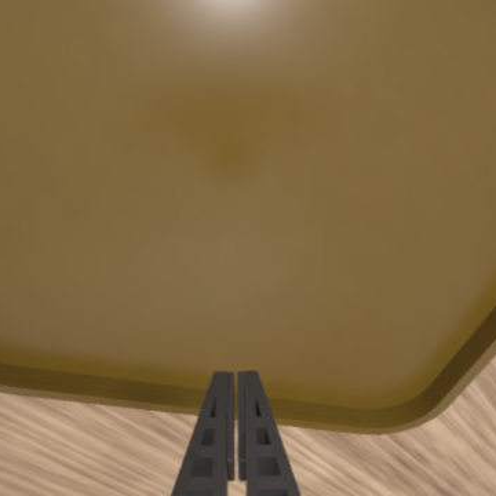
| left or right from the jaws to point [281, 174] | right |
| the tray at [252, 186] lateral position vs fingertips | 6 millimeters right |
